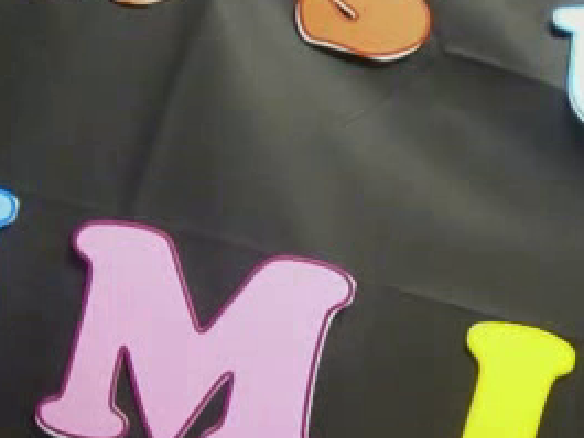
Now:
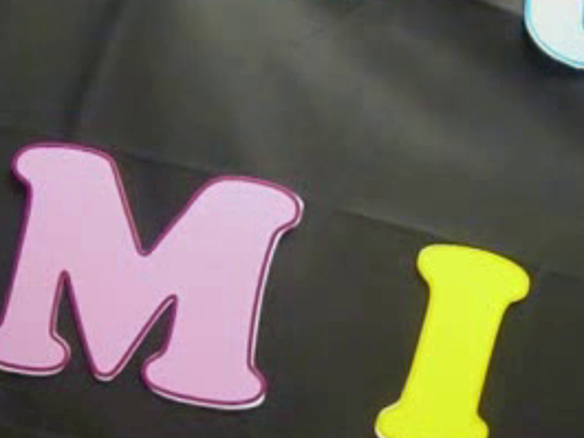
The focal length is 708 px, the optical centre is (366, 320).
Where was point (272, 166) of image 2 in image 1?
[324, 244]
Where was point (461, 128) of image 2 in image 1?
[509, 204]
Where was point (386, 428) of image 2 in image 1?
out of view
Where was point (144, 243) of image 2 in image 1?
[201, 320]
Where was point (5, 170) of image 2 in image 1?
[65, 246]
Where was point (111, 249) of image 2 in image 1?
[169, 326]
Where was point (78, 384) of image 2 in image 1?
out of view
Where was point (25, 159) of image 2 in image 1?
[84, 235]
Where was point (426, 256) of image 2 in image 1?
[475, 333]
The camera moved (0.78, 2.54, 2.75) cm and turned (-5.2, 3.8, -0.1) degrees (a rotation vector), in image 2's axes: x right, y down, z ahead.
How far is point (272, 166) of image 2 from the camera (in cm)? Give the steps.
In image 1: (324, 244)
Lens distortion: too large to triangulate
Depth ≈ 88.3 cm
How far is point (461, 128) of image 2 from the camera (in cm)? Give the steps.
In image 1: (509, 204)
Lens distortion: too large to triangulate
Depth ≈ 95.5 cm
